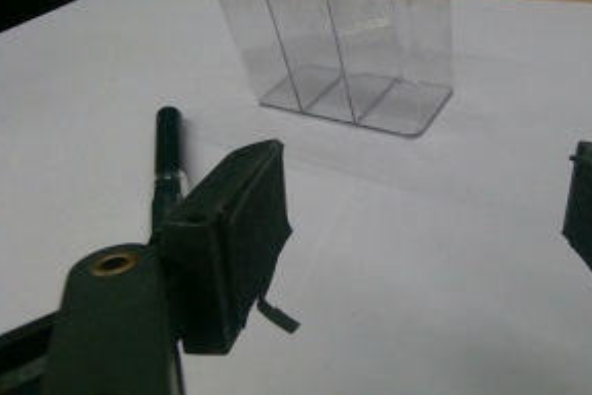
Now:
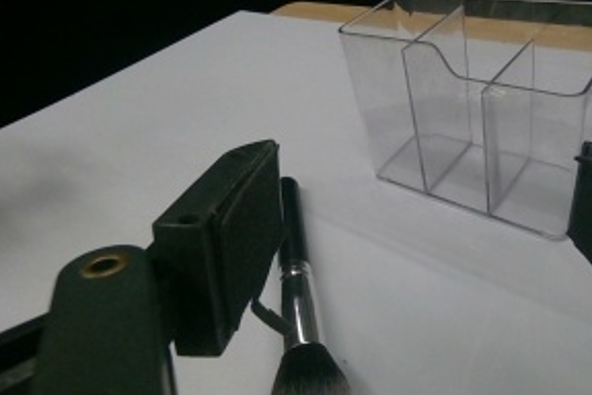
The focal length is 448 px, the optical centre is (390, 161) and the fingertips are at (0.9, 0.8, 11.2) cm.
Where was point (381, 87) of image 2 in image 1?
[251, 19]
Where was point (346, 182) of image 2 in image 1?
[229, 110]
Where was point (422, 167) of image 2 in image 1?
[296, 91]
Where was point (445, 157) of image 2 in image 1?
[320, 84]
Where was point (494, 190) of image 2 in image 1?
[359, 103]
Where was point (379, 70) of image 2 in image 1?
out of view
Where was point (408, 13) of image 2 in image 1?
out of view
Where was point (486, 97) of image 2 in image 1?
[332, 2]
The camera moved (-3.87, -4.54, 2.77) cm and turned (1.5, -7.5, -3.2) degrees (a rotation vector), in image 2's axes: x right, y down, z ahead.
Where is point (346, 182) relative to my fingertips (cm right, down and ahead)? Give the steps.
In image 1: (229, 110)
Lens distortion: small
Without the rotation = (229, 110) rotated by (-1.5, 7.5, 3.2) degrees = (296, 117)
Shift in y = 117 - 182 = -65 px
Pixels from centre = 117 - 161 = -44 px
Depth = (focal length * move down - pixels from centre * move ahead) / shift = (448 * (-4.54) - (-44) * 2.77) / (-65) = (-2033.92 - (-121.88)) / (-65) = -1912.04 / (-65) = 29.4 cm
Right of the camera = (x - centre x) * depth / focal length = (346 - 390) * 29.4 / 448 = -2.9 cm
Down from the camera = (y - centre y) * depth / focal length = (182 - 161) * 29.4 / 448 = 1.4 cm
From the fingertips = (right, down, depth) - fingertips = (-2.9, 1.4, 29.4) - (0.9, 0.8, 11.2) = (-3.8, 0.6, 18.2) cm
Between the fingers? no
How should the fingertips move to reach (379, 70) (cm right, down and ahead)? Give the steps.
In image 1: out of view, so can't triangulate
Depth ≈ 23.2 cm
Right of the camera = (x - centre x) * depth / focal length = (379 - 390) * 23.2 / 448 = -0.6 cm
Down from the camera = (y - centre y) * depth / focal length = (70 - 161) * 23.2 / 448 = -4.7 cm
From the fingertips = (right, down, depth) - fingertips = (-0.6, -4.7, 23.2) - (0.9, 0.8, 11.2) = (-1.5, -5.5, 12.0) cm
Between the fingers? no
